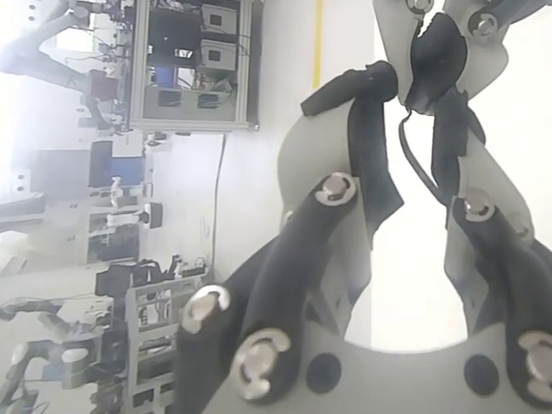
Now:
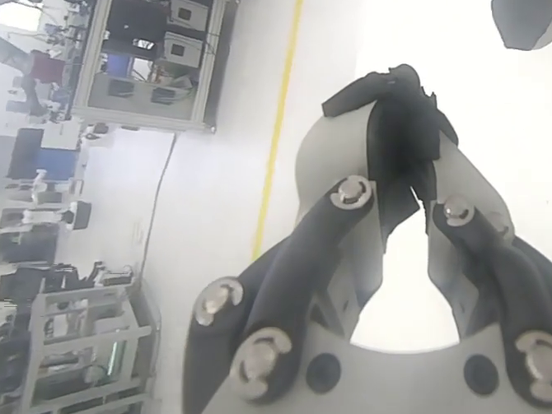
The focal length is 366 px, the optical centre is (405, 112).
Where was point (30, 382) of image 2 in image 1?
[133, 364]
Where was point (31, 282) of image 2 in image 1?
[122, 278]
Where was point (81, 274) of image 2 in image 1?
[163, 267]
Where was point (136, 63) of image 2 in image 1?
[180, 72]
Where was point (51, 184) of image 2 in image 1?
[126, 189]
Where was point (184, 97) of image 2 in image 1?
[227, 100]
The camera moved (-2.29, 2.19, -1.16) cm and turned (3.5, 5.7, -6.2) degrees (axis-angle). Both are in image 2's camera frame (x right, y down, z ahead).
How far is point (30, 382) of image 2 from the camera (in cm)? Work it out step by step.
In image 1: (133, 364)
Lens distortion: small
Without the rotation = (133, 364) rotated by (-3.5, -5.7, 6.2) degrees = (25, 386)
Parallax in x = 25 − 30 = -5 px, too small to triangulate
Depth by eye ≈ 266.2 cm
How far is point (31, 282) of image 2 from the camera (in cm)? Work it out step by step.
In image 1: (122, 278)
Lens distortion: small
Without the rotation = (122, 278) rotated by (-3.5, -5.7, 6.2) degrees = (28, 285)
Parallax in x = 28 − 31 = -3 px, too small to triangulate
Depth by eye ≈ 391.3 cm
